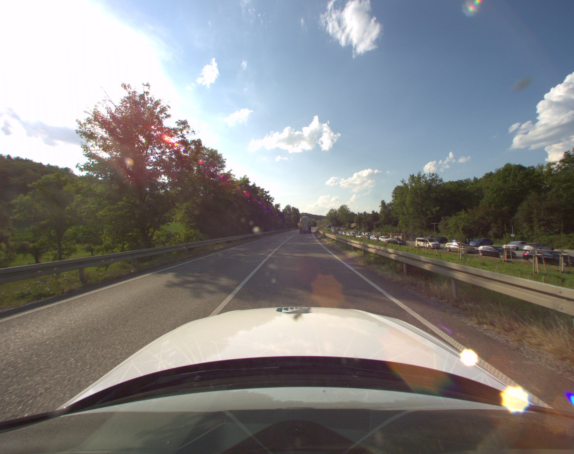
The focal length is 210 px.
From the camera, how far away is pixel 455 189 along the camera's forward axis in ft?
232

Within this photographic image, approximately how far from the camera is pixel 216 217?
25350 mm

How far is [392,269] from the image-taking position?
704 cm

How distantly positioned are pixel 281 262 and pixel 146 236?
1340cm

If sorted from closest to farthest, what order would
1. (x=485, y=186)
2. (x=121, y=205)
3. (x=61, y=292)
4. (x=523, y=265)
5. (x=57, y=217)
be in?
(x=61, y=292)
(x=121, y=205)
(x=523, y=265)
(x=57, y=217)
(x=485, y=186)

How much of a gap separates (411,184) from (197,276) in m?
82.1

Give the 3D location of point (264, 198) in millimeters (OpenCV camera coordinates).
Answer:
(-5492, -5596, 44810)

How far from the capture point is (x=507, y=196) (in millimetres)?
49114

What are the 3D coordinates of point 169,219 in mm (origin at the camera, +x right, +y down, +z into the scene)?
(-11031, -589, 19546)

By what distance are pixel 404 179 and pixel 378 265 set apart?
76595 mm

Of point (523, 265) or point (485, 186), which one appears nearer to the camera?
point (523, 265)

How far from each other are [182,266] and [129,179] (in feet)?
35.3

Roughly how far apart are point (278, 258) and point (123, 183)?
1321 cm

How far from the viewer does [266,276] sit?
6759 mm

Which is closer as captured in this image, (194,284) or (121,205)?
(194,284)

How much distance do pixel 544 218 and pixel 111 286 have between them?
6365 cm

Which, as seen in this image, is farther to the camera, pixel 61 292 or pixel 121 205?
pixel 121 205

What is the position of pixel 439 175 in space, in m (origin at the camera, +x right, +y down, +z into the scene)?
(44.00, -14.55, 63.55)

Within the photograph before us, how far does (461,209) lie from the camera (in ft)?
208

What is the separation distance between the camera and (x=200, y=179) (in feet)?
55.1

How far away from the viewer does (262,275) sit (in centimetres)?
694

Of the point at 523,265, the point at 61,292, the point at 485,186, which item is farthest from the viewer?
the point at 485,186

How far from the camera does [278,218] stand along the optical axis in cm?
5919
